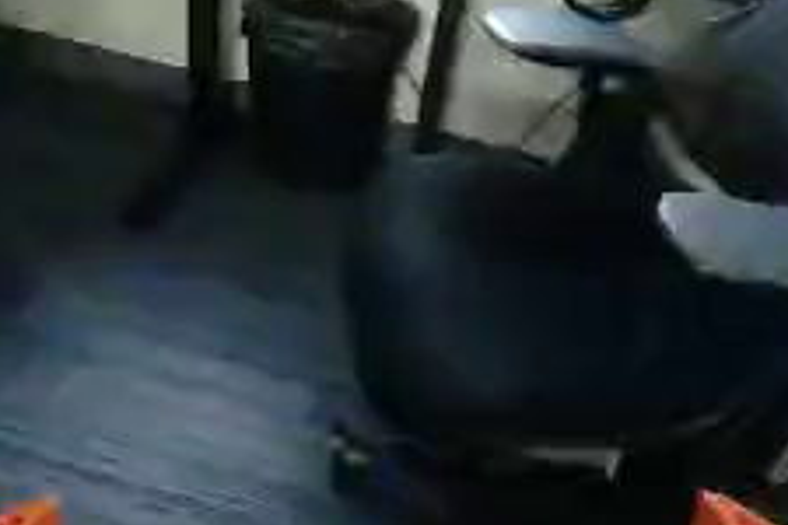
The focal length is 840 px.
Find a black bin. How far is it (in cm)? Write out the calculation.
Pixel: (330, 47)
Opposite edges: (250, 70), (390, 101)
Size in the image = sqrt((390 - 250)^2 + (101 - 70)^2) = 143 px
Physical size: about 31.0 cm
Distance = focal length * physical size / size in the image = 840 * 31.0 / 143 = 182.1 cm
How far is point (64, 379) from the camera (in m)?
1.400
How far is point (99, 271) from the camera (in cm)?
161.9
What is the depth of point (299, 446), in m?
1.366
